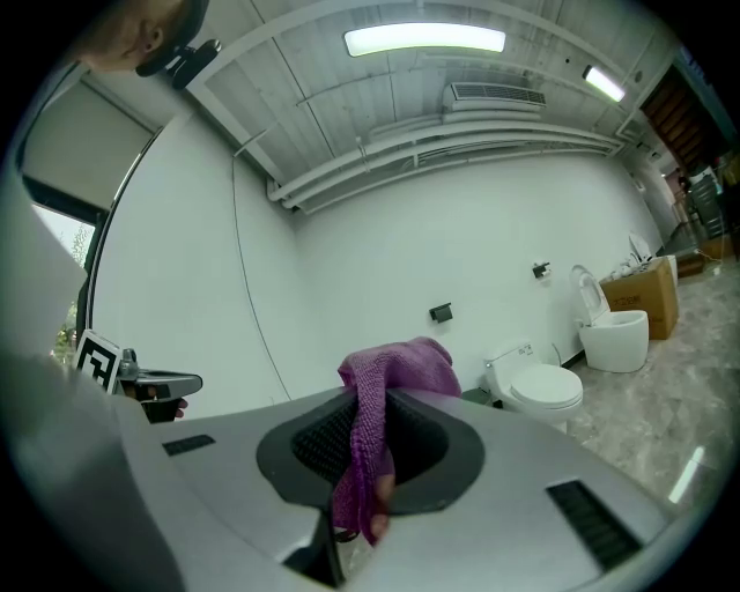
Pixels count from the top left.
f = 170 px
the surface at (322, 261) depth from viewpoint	1.77 metres
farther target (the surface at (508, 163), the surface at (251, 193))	the surface at (508, 163)
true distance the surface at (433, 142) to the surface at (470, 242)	1.07 metres
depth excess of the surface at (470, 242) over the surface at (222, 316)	0.78 metres
